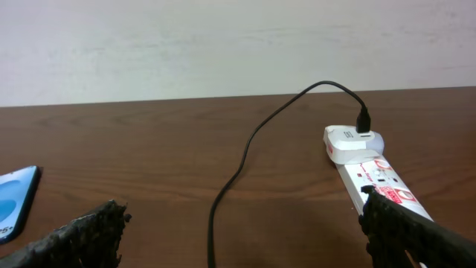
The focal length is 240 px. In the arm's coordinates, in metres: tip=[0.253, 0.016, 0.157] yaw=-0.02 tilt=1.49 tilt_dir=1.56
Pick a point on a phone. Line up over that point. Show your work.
Phone: pixel (18, 182)
Spot straight below the gripper: below the image
Offset right in the image: about -0.356 m
Offset up in the image: about 0.221 m
Image right, in the arm's axes = (cos(yaw), sin(yaw)) = (cos(-0.02), sin(-0.02)) = (1.000, -0.020)
Image up, in the arm's axes = (-sin(yaw), cos(yaw)) = (0.020, 1.000)
Move = offset right * image right + offset up * image up = -0.356 * (1.000, -0.020) + 0.221 * (0.020, 1.000) = (-0.352, 0.228) m
Target = tip + move = (0.253, 0.016) + (-0.352, 0.228) = (-0.099, 0.244) m
Distance to move = sqrt((-0.352)^2 + 0.228^2) = 0.419 m
Already lined up (within 0.02 m)? 0.419 >= 0.02, so no
